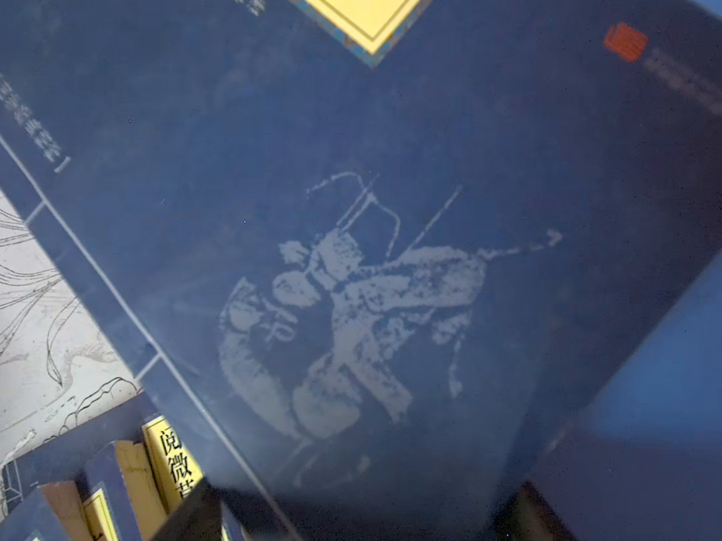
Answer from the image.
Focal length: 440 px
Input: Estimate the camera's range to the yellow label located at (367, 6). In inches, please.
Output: 3.8
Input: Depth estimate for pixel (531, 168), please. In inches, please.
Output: 3.3
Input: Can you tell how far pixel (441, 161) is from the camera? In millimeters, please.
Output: 88
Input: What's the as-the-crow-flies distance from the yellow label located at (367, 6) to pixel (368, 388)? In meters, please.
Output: 0.077
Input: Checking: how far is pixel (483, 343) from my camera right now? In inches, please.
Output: 3.3
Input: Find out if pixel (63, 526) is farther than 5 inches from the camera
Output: Yes
